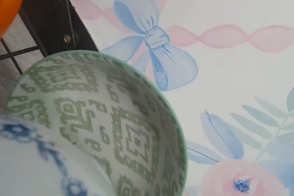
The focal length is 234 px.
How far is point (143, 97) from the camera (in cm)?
13.2
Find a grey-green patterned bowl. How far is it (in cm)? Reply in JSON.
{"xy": [119, 126], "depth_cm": 17.5}
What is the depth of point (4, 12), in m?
0.102
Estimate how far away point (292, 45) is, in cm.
27.0
